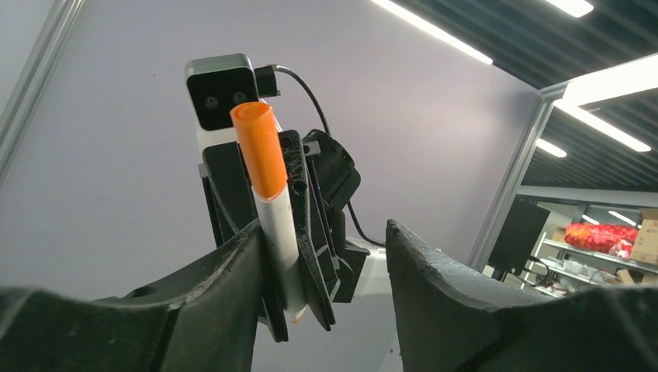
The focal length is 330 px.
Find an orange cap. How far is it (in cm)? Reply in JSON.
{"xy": [252, 115], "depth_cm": 9.9}
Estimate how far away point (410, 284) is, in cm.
10.4
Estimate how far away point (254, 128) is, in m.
0.10
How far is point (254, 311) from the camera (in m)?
0.12
